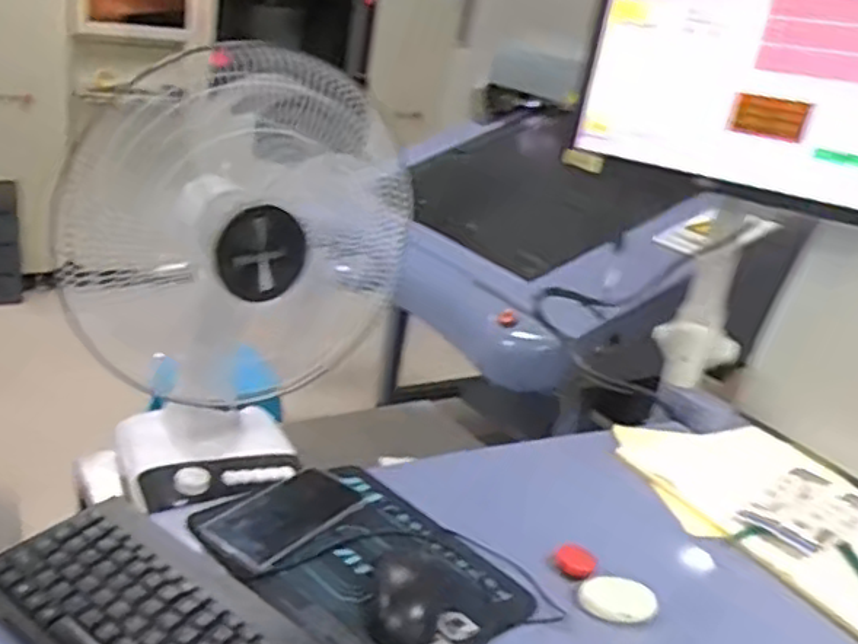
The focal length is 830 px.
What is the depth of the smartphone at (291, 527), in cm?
76.3
